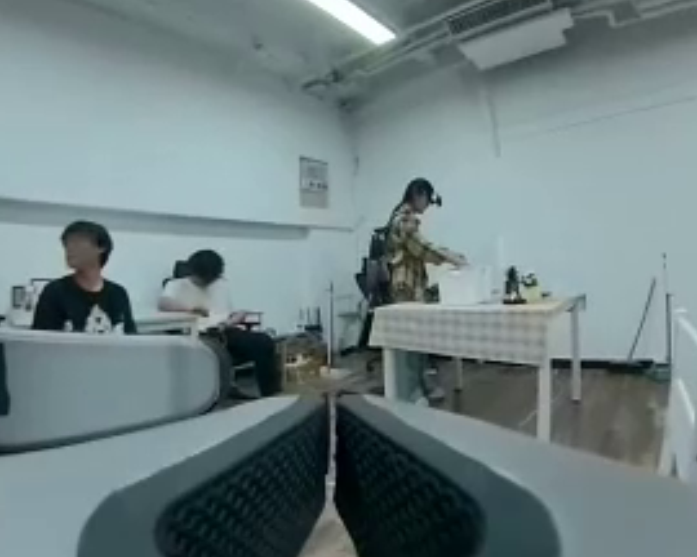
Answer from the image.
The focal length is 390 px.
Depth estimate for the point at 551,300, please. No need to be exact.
Roughly 2.18 m.
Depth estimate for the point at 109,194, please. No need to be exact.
Roughly 2.57 m.
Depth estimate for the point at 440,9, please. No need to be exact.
Roughly 3.18 m.
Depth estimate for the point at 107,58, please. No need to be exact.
Roughly 2.41 m.
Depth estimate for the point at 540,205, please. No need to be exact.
Roughly 3.36 m.
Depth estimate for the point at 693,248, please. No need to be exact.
Roughly 2.56 m.
